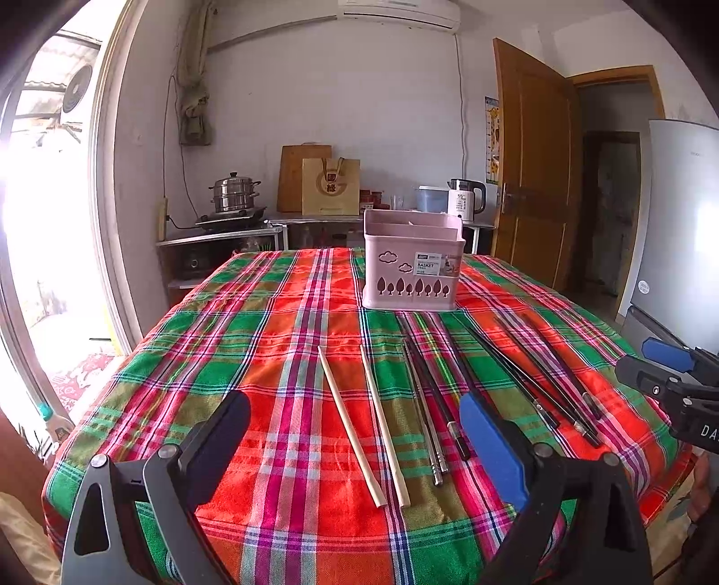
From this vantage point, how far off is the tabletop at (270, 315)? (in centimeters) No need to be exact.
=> The camera is 38 cm from the tabletop at (270, 315).
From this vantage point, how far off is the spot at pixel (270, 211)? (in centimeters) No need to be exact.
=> The camera is 162 cm from the spot at pixel (270, 211).
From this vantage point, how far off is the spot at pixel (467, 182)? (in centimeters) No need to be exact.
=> The camera is 123 cm from the spot at pixel (467, 182).
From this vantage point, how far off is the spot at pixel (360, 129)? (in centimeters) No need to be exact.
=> The camera is 146 cm from the spot at pixel (360, 129).
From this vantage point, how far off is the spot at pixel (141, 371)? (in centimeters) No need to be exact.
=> The camera is 24 cm from the spot at pixel (141, 371).
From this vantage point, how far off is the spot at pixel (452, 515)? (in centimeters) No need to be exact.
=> The camera is 13 cm from the spot at pixel (452, 515).
